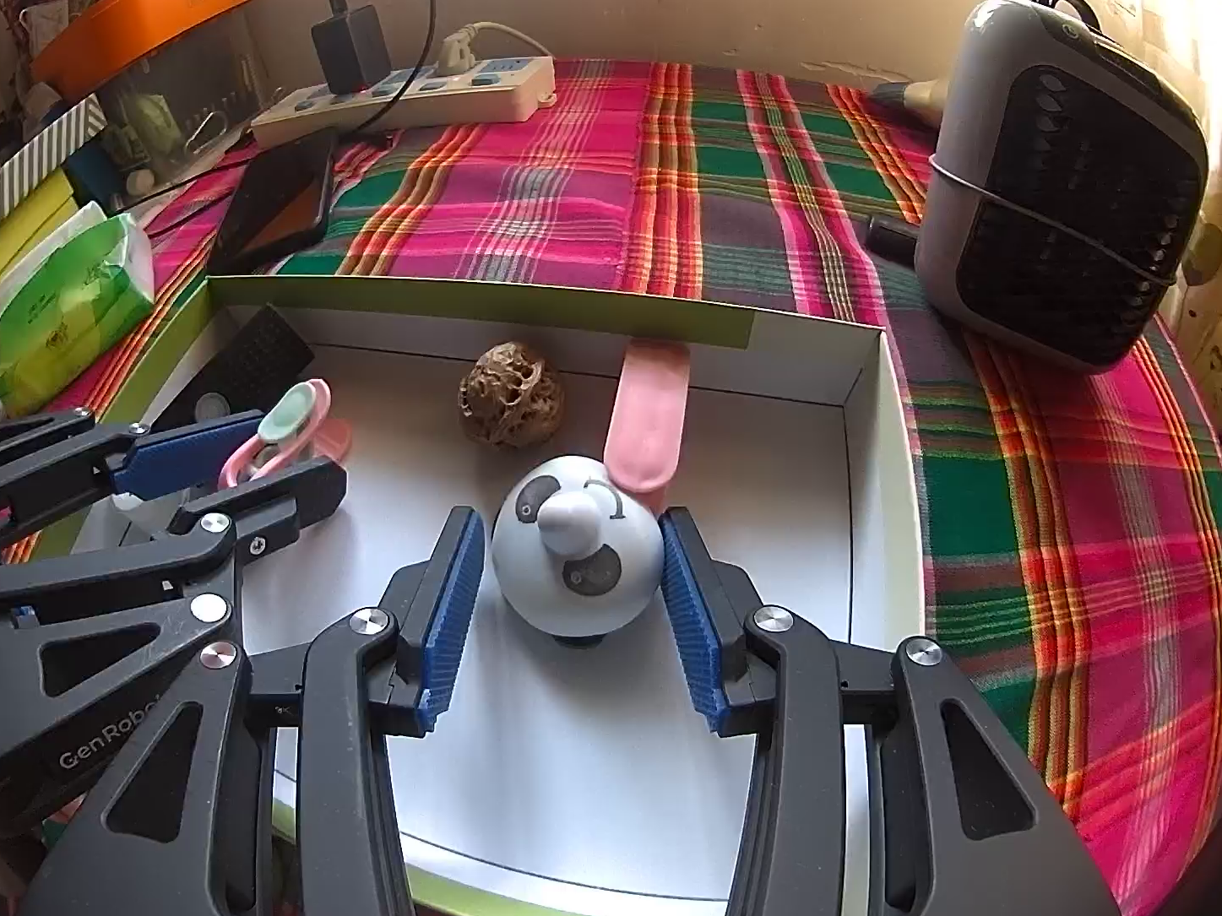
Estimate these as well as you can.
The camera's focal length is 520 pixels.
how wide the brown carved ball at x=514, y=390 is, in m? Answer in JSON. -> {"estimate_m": 0.028}
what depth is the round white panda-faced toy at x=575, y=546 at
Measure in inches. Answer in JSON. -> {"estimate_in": 4.2}
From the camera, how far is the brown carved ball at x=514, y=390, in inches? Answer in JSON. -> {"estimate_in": 5.2}
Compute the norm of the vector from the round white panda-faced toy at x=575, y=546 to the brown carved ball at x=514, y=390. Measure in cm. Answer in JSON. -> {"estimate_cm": 4.4}
